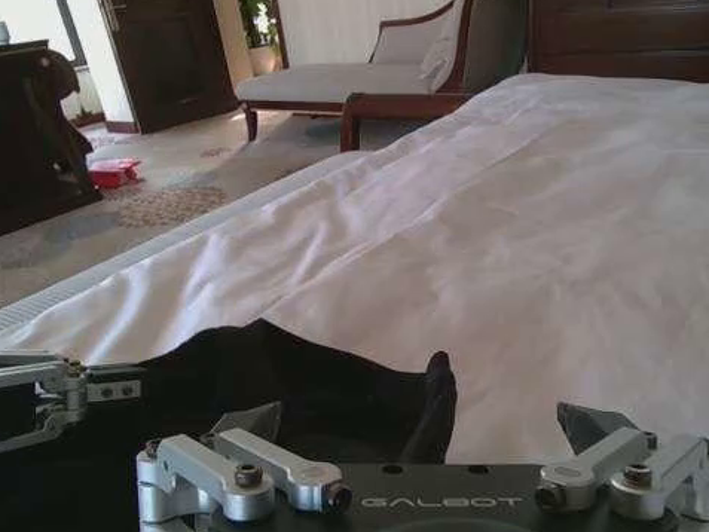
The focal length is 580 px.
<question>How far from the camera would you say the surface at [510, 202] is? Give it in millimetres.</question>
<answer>701 millimetres</answer>
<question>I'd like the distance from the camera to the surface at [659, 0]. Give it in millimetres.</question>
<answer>2379 millimetres</answer>
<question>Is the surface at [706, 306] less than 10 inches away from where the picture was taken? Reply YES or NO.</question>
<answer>NO</answer>
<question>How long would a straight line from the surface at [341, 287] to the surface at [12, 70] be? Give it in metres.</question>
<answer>2.860 metres</answer>
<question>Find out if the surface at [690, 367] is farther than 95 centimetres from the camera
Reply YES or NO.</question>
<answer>NO</answer>
